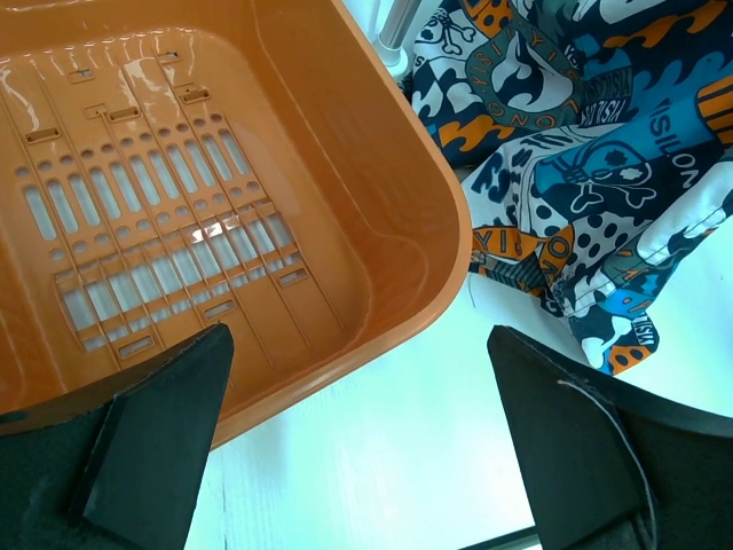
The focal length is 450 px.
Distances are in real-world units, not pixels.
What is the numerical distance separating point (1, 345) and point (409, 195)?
0.28 metres

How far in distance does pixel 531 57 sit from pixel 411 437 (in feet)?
1.18

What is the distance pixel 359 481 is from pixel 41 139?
375 mm

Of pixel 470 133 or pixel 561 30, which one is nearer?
pixel 561 30

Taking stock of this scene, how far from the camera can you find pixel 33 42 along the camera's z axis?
366 mm

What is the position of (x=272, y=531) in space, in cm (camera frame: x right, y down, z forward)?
(-7.0, 18.4, 32.4)

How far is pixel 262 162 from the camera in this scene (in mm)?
402

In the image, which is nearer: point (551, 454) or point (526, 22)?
point (551, 454)

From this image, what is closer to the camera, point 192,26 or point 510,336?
point 510,336

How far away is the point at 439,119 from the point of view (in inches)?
18.10

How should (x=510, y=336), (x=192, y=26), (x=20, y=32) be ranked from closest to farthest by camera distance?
(x=510, y=336)
(x=20, y=32)
(x=192, y=26)

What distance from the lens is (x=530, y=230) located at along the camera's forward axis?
38.0 centimetres

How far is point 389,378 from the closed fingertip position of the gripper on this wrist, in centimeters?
24.5

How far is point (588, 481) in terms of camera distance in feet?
0.28

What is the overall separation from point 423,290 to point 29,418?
0.21m

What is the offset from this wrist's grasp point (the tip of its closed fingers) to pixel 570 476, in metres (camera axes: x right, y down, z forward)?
(0.045, 0.022, -0.056)

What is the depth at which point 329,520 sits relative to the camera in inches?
13.20

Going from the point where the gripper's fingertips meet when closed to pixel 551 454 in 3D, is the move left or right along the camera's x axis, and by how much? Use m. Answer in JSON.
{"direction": "right", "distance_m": 0.045}

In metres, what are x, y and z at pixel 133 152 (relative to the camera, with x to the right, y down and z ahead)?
(-0.199, -0.107, 0.375)

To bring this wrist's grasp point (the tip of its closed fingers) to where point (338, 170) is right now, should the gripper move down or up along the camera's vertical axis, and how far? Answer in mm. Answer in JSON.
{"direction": "up", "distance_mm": 110}

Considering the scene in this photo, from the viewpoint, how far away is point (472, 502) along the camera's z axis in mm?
366

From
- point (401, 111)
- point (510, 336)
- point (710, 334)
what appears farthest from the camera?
point (710, 334)

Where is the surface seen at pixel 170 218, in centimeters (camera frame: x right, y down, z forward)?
(-16.3, -5.0, 36.7)

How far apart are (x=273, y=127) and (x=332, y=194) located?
0.302 ft

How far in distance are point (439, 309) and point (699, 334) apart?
1.375 ft

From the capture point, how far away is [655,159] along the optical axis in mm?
311

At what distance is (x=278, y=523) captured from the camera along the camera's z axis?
326 mm
